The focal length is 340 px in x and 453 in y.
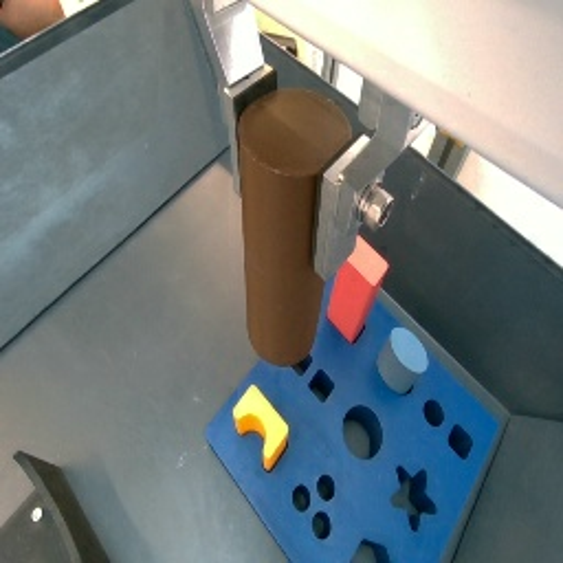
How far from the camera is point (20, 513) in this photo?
14.43 inches

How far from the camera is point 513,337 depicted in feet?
1.277

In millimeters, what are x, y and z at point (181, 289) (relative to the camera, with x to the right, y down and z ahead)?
(-132, 8, 484)

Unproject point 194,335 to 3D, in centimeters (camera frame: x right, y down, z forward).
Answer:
(-10.7, 5.4, 45.8)

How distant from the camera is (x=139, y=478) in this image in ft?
1.277

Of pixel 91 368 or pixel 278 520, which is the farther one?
pixel 91 368

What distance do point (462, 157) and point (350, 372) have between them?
0.230 metres

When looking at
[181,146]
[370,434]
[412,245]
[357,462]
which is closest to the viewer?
[357,462]

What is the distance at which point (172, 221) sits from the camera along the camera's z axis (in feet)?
1.735

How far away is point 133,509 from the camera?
377 millimetres

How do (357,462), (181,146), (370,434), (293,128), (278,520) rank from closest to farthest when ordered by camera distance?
1. (293,128)
2. (278,520)
3. (357,462)
4. (370,434)
5. (181,146)

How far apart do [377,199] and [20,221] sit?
49.6 cm

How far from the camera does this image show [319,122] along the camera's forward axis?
0.414 ft

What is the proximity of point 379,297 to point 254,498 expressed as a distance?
0.269 m

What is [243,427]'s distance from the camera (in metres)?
0.347

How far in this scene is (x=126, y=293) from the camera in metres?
0.479

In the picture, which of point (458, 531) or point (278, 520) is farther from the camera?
point (458, 531)

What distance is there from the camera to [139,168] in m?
0.516

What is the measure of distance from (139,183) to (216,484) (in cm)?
34.1

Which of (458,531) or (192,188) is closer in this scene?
(458,531)

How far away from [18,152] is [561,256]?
64.4cm

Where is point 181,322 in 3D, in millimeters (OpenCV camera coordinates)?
(-127, 41, 465)
